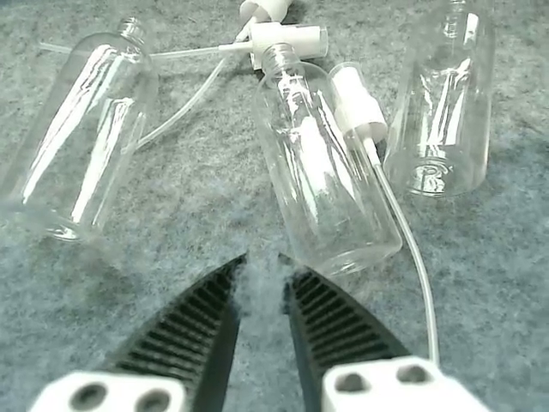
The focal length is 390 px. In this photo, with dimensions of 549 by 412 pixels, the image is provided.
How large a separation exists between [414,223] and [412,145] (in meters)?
0.036

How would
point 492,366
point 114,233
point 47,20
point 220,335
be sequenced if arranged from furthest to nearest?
point 47,20 > point 114,233 > point 492,366 > point 220,335

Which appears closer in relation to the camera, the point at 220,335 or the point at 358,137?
the point at 220,335

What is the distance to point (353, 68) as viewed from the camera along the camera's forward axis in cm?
20.1

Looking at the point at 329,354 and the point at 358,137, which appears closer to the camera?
the point at 329,354

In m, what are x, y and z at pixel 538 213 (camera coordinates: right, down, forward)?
(0.125, 0.004, 0.184)

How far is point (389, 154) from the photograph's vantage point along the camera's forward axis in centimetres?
18.5

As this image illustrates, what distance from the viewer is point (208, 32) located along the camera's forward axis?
0.755ft

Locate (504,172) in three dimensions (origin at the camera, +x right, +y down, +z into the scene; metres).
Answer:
(0.114, -0.016, 0.193)

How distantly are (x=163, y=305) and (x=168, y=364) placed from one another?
81 millimetres

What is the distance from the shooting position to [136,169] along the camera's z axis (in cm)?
19.1

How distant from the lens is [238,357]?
0.513 ft

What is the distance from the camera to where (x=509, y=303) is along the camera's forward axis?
6.56 inches

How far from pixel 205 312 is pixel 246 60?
161 millimetres

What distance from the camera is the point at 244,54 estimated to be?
0.223 m

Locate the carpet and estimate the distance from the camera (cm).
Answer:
[197, 189], 18.7 cm

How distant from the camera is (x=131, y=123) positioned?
7.30 inches

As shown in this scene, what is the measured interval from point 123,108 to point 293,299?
12.0 centimetres
